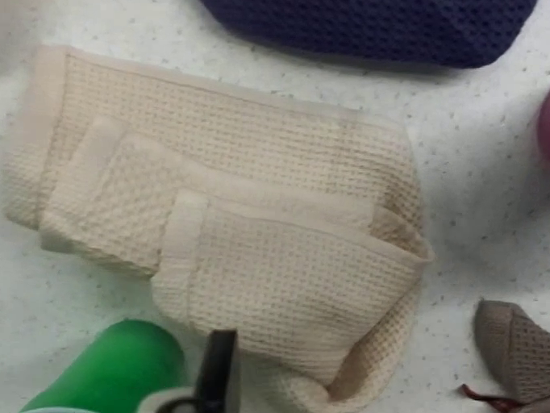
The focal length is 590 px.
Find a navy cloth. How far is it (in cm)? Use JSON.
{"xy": [452, 33], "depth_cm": 26.0}
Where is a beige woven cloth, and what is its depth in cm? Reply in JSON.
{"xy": [229, 190], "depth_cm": 30.9}
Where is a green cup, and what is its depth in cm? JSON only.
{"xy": [129, 365], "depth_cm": 30.5}
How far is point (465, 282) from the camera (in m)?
0.348
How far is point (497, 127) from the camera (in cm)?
31.2
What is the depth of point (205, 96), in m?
0.308
